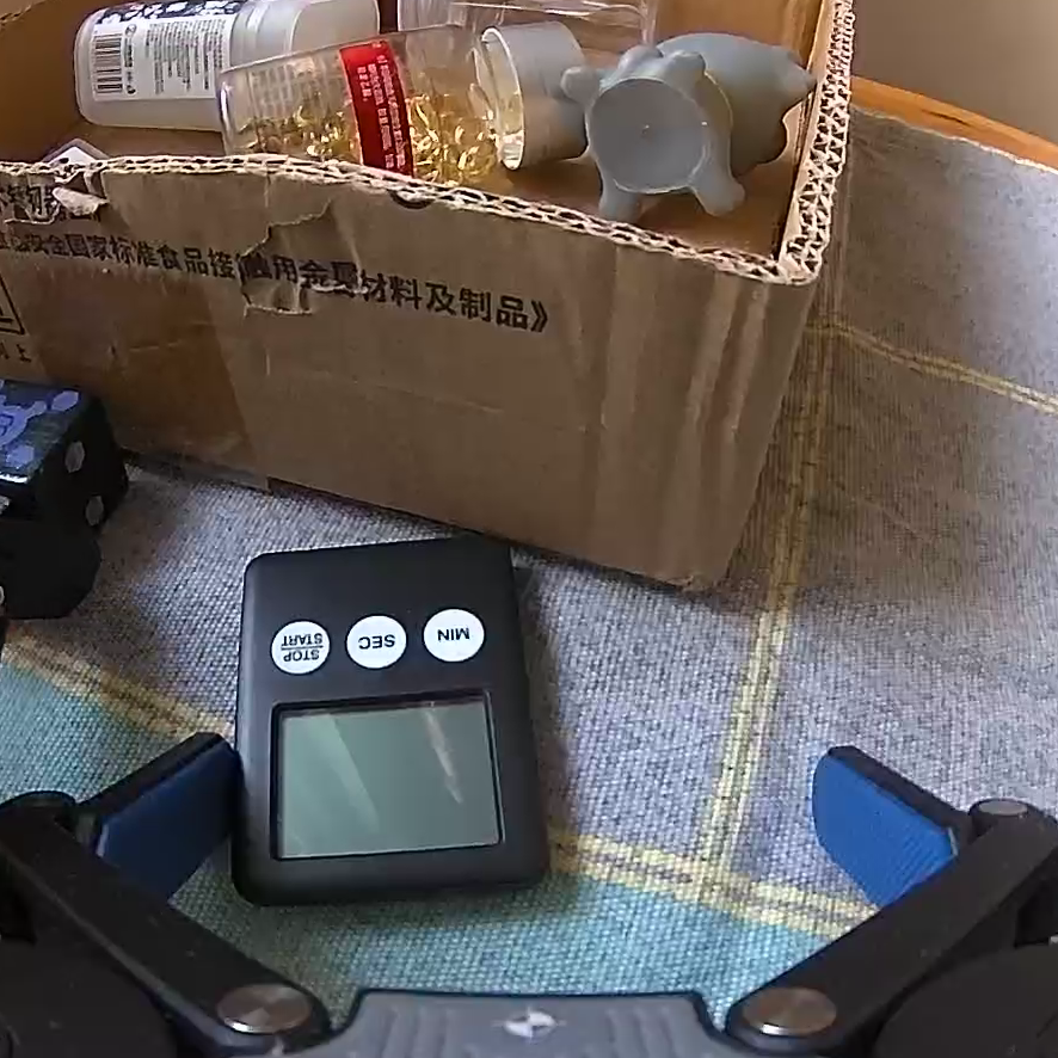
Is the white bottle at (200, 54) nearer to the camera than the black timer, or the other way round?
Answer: black timer
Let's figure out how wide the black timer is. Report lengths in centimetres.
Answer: 5.1
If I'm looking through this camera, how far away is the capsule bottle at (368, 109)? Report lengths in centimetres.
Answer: 19.0
